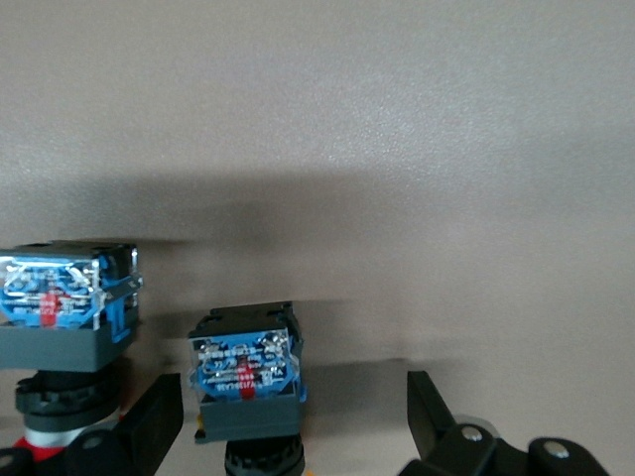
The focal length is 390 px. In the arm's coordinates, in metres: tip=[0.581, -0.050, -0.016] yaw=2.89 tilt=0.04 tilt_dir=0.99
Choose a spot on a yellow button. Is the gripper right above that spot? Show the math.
Yellow button: at (244, 373)
Spot straight below the gripper: (294, 379)
Gap right in the image ≈ -0.014 m
Gap up in the image ≈ 0.020 m
Image right, in the arm's axes = (cos(yaw), sin(yaw)) = (cos(2.89), sin(2.89)) = (-0.969, 0.249)
Image up, in the arm's axes = (-sin(yaw), cos(yaw)) = (-0.249, -0.969)
Move = gap right × image right + gap up × image up = -0.014 × (-0.969, 0.249) + 0.020 × (-0.249, -0.969) = (0.009, -0.023) m
New position = tip + move = (0.581, -0.050) + (0.009, -0.023) = (0.590, -0.073) m
Distance to move = √(0.009² + (-0.023)²) = 0.025 m
Lined up (within 0.02 m)? 0.025 ≥ 0.02, so no
